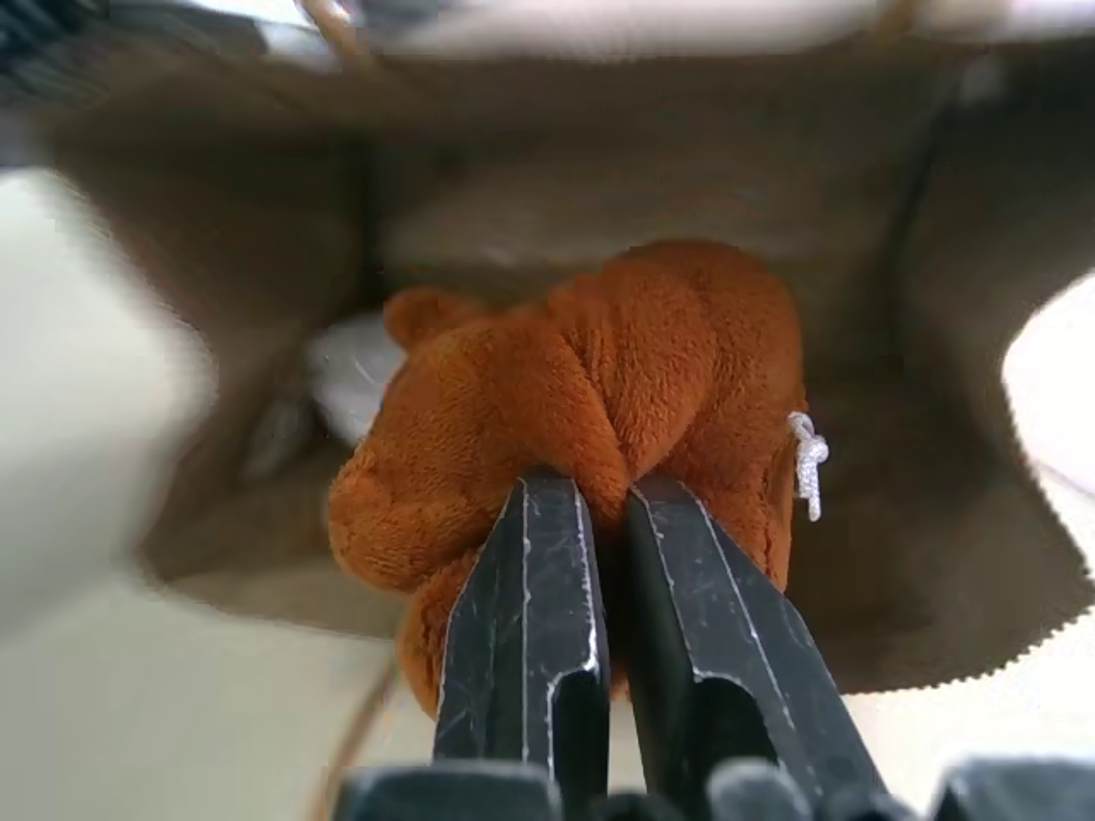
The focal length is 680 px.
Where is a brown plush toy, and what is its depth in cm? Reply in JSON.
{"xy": [659, 363], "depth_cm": 9.9}
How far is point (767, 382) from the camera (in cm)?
10.4
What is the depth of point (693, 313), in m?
0.105
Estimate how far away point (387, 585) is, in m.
0.111
